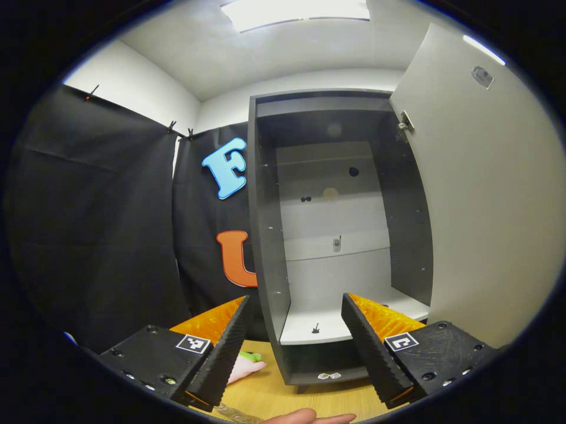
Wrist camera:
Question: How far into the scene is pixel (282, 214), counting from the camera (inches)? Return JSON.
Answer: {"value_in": 22.7}

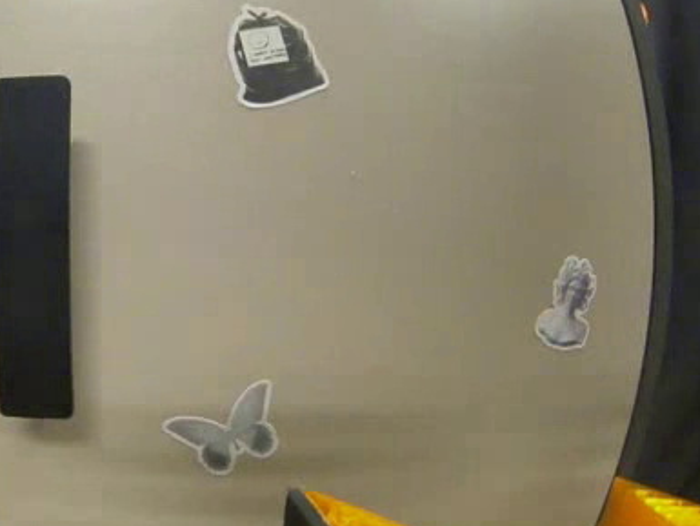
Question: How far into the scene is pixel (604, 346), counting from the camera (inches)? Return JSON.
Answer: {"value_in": 10.4}

